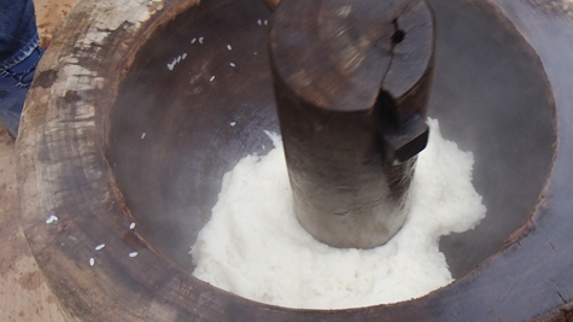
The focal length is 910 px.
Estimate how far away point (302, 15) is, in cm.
65.5
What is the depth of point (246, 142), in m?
0.928
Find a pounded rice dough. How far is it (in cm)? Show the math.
Pixel: (319, 269)
Edges: (191, 252), (483, 216)
Size in the image = √((483 − 191)² + (252 − 216)²) = 294 px
True size ≈ 27.0 cm
Distance from the camera = focal length × true size ÷ size in the image = 910 × 27.0 ÷ 294 = 83.6 cm
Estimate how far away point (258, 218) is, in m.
0.854
